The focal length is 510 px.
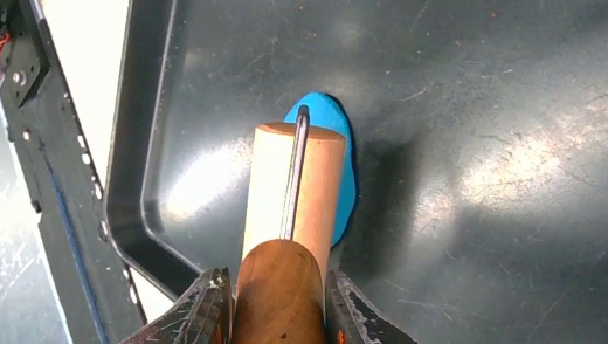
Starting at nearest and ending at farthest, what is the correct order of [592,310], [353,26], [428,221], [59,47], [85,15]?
[592,310] < [428,221] < [353,26] < [85,15] < [59,47]

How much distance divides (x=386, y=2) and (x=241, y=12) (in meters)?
0.100

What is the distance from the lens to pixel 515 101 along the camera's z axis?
21.2 centimetres

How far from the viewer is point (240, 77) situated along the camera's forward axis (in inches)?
12.27

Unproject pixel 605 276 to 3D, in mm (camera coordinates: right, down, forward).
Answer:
(115, 40, 192)

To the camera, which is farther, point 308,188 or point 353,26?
point 353,26

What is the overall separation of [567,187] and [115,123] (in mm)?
287

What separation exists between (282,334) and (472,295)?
5.46 inches

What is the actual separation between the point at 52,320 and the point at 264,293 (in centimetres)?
43.9

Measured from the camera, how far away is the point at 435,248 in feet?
0.770

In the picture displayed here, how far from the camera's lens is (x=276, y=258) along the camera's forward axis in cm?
14.4

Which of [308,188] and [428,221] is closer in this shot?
[308,188]

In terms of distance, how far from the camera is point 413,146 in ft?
0.792

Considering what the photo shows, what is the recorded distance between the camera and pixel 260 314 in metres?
0.121

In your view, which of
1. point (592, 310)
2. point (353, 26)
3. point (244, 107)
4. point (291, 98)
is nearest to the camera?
point (592, 310)

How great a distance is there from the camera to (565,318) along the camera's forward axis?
0.200 metres

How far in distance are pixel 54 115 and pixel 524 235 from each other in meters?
0.418

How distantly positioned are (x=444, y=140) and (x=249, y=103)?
0.412 ft

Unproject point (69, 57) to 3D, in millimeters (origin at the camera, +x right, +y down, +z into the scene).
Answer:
(-206, -100, 447)

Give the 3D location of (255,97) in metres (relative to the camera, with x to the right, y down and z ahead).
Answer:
(-0.029, -0.044, 0.305)

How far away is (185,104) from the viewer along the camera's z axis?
0.346 metres

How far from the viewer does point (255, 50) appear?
0.304m

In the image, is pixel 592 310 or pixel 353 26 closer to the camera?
pixel 592 310
